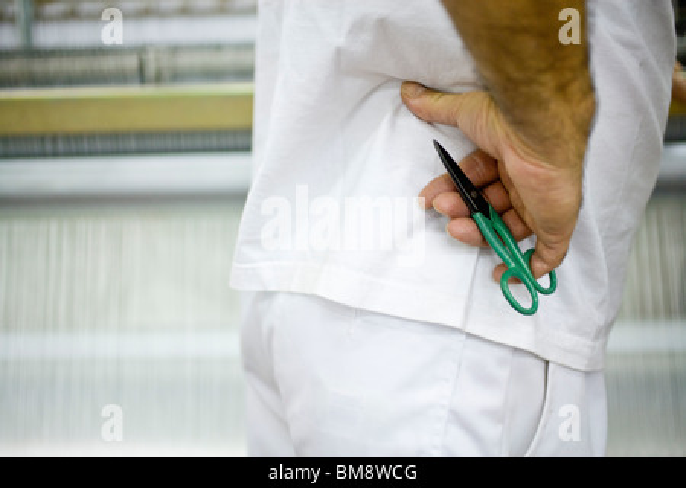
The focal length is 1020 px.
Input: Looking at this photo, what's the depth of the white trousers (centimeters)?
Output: 94.1 centimeters.
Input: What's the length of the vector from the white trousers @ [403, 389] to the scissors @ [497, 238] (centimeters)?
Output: 16.4 centimeters.
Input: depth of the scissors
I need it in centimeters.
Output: 93.8 centimeters.
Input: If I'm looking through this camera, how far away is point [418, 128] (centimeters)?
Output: 95.3 centimeters.
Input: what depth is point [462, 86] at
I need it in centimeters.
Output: 94.1 centimeters.
